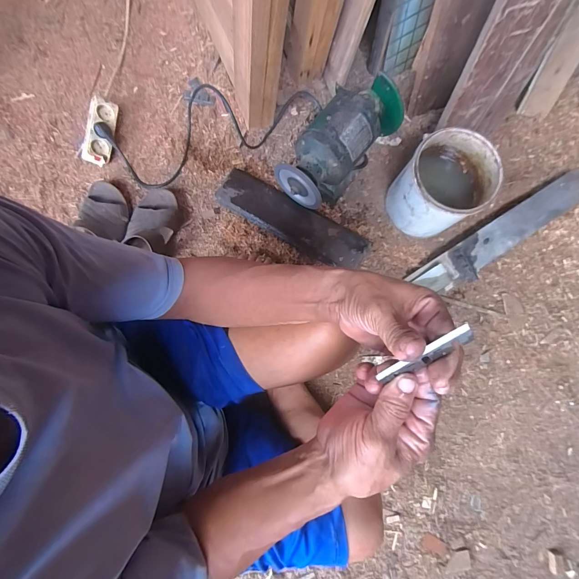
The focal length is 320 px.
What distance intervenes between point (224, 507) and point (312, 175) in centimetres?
58.4

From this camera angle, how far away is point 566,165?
0.828m

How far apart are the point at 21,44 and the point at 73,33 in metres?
0.151

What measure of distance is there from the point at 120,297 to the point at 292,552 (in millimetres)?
471

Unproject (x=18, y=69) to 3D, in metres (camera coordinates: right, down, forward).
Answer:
(-0.746, -0.604, 0.892)

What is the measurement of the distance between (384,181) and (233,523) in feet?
2.548

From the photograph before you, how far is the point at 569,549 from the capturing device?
68.1cm

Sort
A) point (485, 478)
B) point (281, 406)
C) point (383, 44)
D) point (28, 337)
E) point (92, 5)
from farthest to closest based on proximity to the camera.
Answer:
point (92, 5) → point (383, 44) → point (485, 478) → point (281, 406) → point (28, 337)

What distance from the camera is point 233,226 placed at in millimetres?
787

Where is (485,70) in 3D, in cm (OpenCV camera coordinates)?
(39.0, -43.5, 64.5)

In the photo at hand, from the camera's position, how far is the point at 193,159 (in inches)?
32.72

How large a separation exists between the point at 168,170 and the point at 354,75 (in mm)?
573

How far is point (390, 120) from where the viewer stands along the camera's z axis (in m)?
0.713

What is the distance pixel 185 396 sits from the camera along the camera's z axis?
1.529 feet

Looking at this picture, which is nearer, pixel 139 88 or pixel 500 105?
pixel 500 105

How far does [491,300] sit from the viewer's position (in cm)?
78.4

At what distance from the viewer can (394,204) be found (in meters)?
0.754

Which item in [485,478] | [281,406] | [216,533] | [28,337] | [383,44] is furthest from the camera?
[383,44]

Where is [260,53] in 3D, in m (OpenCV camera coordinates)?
(-0.056, -0.462, 0.633)

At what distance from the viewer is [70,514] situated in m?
0.216

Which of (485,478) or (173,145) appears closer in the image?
(485,478)

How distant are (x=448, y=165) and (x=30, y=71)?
1133mm
